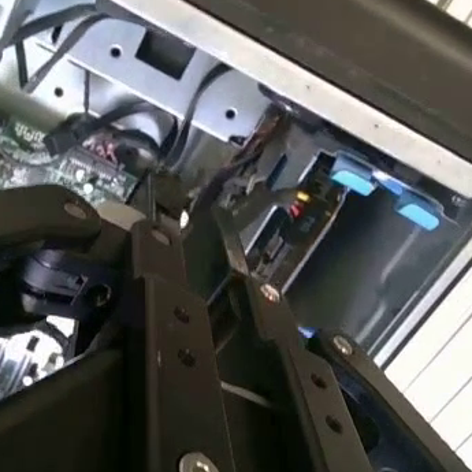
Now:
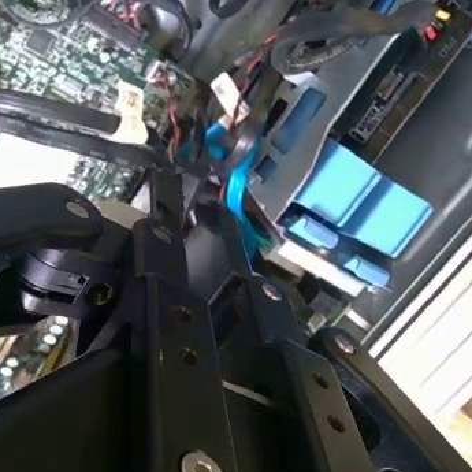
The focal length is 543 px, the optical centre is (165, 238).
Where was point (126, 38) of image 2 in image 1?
[106, 170]
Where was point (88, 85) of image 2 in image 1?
hidden
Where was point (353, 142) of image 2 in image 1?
hidden
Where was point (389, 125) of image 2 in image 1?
[279, 278]
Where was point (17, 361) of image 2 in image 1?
hidden
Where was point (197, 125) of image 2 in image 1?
hidden
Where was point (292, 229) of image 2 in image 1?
hidden
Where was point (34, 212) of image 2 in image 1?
on the gripper
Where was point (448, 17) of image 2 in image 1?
[307, 198]
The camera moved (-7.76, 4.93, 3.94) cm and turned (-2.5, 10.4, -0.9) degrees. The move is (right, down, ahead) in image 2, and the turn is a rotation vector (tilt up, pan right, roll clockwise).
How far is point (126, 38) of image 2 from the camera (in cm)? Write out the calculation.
In image 1: (106, 170)
Lens distortion: small
With the camera's turn undone = (106, 170) rotated by (2.5, -10.4, 0.9) degrees = (4, 141)
Shift in x = 4 - 126 = -122 px
Pixels from centre = 4 - 165 = -161 px
Depth = (focal length * move right - pixels from centre * move ahead) / shift = (543 * (-7.76) - (-161) * 3.94) / (-122) = (-4213.68 - (-634.34)) / (-122) = -3579.34 / (-122) = 29.3 cm
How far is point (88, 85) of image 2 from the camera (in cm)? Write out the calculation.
In image 1: hidden, so can't triangulate
Estimated depth ≈ 30.7 cm
